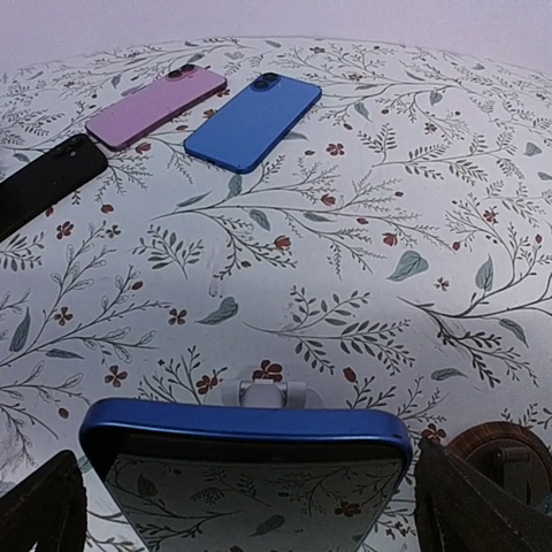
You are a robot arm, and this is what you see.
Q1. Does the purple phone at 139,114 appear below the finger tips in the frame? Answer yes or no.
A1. No

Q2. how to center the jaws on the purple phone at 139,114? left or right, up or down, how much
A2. 10.3 cm left; 7.8 cm up

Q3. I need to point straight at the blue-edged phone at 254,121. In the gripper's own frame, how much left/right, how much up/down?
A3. 1.0 cm right; 6.9 cm up

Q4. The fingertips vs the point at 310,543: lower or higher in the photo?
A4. Higher

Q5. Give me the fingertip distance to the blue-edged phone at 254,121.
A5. About 30.8 cm

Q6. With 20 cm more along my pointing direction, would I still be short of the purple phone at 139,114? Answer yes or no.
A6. Yes

